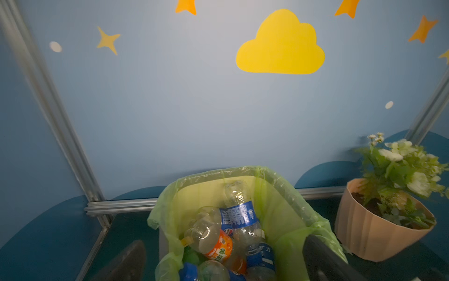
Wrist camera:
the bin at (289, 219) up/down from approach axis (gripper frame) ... down: 15cm
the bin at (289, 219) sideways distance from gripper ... right: 13cm
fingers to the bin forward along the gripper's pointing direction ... 15cm
